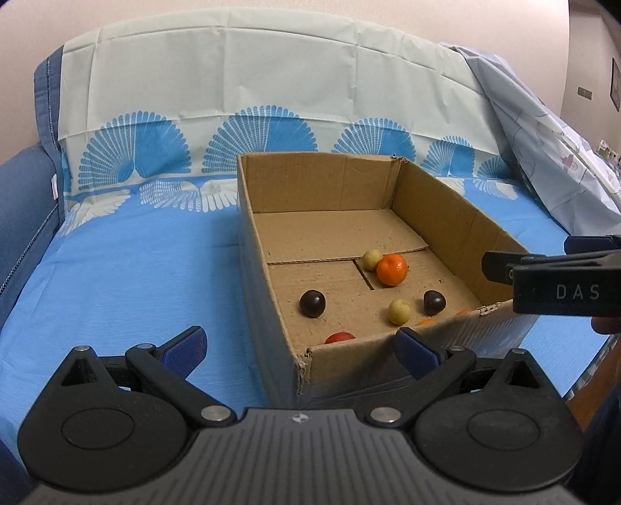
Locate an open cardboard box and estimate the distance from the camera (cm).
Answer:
[446,218], 38.4 cm

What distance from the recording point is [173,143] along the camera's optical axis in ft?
1.809

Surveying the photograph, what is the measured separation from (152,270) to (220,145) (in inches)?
13.44

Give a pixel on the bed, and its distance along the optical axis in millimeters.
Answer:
(136,272), 371 millimeters

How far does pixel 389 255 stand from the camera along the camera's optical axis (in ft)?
1.146

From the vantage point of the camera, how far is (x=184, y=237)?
449mm

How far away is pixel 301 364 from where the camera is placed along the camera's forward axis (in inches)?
5.37

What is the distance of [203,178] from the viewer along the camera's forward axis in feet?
1.998

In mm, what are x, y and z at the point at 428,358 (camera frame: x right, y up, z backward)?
(48, -38, -98)

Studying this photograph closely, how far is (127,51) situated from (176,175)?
332 millimetres

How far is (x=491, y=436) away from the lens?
44 millimetres

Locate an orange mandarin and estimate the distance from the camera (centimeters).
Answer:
(392,269), 34.0 centimeters

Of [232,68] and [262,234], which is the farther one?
[232,68]

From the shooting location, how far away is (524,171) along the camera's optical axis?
812mm

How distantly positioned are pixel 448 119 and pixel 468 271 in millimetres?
642

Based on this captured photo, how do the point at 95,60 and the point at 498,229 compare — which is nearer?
the point at 498,229

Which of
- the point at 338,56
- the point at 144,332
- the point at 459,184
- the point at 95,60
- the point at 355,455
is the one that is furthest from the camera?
the point at 459,184

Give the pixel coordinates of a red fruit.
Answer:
[339, 338]

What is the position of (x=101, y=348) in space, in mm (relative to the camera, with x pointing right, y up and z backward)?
(-230, -101, -260)

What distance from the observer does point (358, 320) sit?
309 millimetres

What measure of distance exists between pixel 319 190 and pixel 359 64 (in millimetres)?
426
